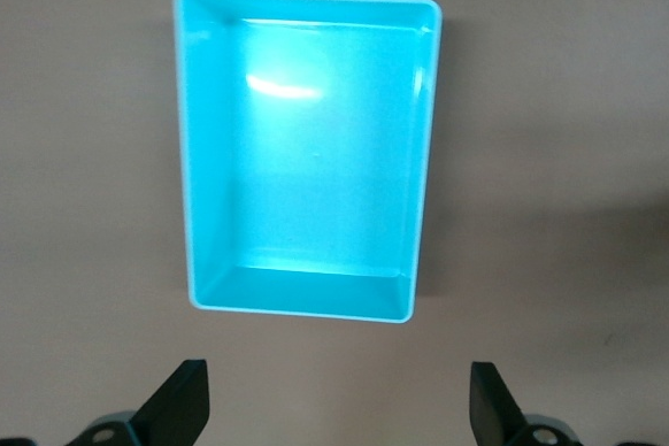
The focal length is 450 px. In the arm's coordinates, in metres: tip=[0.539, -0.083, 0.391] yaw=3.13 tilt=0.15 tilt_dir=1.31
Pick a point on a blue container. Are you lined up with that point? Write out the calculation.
Blue container: pixel (308, 90)
Spot straight below the gripper: (369, 196)
Offset right in the image ≈ -0.068 m
Offset up in the image ≈ 0.127 m
Image right, in the arm's axes = (cos(yaw), sin(yaw)) = (cos(3.13), sin(3.13)) = (-1.000, 0.012)
Image up, in the arm's axes = (-sin(yaw), cos(yaw)) = (-0.012, -1.000)
Move = offset right × image right + offset up × image up = -0.068 × (-1.000, 0.012) + 0.127 × (-0.012, -1.000) = (0.066, -0.128) m
Goal = tip + move = (0.539, -0.083) + (0.066, -0.128) = (0.605, -0.211) m
Distance to move = √(0.066² + (-0.128)²) = 0.144 m
Lined up (within 0.02 m)? 0.144 ≥ 0.02, so no
